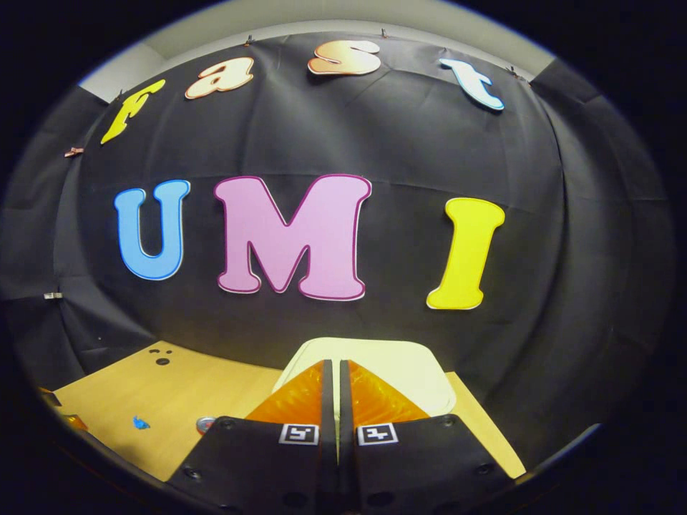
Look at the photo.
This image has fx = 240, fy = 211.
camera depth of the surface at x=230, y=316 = 54.2 centimetres
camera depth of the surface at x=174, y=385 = 43.1 centimetres
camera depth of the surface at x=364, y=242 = 46.9 centimetres
